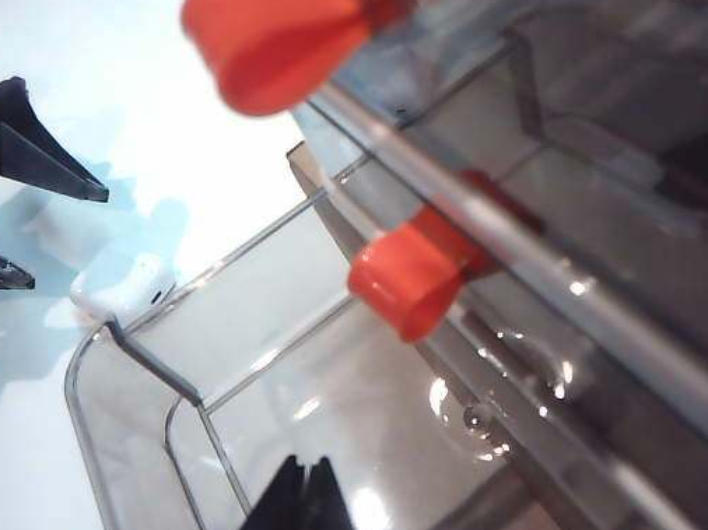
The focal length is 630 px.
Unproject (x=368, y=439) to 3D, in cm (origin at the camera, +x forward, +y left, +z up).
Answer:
(27.5, -0.6, -7.4)

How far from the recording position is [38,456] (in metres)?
0.330

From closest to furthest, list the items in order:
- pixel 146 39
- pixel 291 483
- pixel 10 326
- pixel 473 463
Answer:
pixel 291 483 → pixel 473 463 → pixel 10 326 → pixel 146 39

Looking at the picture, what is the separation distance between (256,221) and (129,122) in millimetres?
174

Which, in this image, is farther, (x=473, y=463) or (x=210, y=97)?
(x=210, y=97)

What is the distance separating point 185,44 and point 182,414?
330 millimetres

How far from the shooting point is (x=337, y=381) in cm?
29.6

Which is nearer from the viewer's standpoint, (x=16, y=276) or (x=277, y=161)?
(x=16, y=276)

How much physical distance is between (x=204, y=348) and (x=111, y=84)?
0.295 m

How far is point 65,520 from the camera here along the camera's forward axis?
304mm

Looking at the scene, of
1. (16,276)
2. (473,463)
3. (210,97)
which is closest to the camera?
(473,463)

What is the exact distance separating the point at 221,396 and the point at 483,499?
0.438 feet

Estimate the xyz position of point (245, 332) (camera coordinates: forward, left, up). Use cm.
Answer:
(32.9, 5.5, -3.4)

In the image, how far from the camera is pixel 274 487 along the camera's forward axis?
91mm

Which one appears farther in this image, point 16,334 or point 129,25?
point 129,25

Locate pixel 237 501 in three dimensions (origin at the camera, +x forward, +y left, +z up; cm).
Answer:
(27.9, 5.0, -10.1)

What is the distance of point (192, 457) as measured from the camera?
0.298m

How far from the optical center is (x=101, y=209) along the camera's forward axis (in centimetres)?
43.0

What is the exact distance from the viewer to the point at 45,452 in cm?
33.0

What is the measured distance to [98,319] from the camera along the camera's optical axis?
36.7 cm

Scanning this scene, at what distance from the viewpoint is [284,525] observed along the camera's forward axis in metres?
0.086

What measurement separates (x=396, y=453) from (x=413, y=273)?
188mm

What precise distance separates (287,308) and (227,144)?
149mm
